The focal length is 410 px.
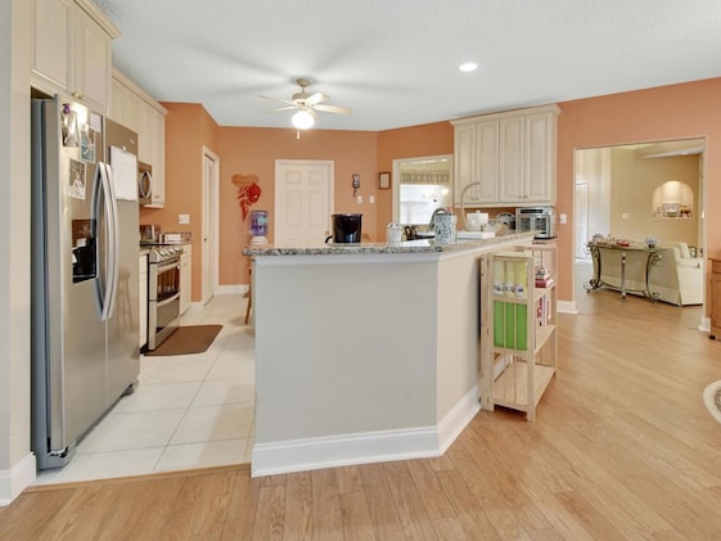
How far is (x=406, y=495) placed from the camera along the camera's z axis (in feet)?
5.48

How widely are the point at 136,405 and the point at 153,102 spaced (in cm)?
362

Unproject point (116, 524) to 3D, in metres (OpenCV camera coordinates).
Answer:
(-0.89, 0.93, 1.55)

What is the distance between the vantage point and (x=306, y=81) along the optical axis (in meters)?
4.36

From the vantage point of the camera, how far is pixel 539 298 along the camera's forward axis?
2455 mm

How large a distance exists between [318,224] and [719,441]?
558 cm

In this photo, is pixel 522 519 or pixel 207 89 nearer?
pixel 522 519

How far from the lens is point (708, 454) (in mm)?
1903

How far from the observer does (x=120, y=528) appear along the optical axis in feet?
5.03

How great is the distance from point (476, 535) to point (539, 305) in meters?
1.61

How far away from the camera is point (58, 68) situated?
2281 millimetres

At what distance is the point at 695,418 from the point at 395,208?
4.87 m

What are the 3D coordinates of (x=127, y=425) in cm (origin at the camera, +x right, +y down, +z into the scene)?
(-127, 85, 233)

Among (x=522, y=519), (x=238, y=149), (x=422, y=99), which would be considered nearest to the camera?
(x=522, y=519)

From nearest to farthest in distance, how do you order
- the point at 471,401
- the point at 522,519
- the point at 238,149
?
the point at 522,519 → the point at 471,401 → the point at 238,149

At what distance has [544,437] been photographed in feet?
6.89

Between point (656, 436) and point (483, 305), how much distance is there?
3.59ft

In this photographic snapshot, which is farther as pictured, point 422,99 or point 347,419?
point 422,99

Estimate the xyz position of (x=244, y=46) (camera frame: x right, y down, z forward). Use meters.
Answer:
(-0.98, -1.91, 3.58)

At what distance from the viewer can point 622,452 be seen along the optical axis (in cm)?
194

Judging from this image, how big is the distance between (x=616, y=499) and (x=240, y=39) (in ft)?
12.8

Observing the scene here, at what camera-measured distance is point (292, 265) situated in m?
1.80

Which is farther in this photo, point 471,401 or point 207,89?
point 207,89
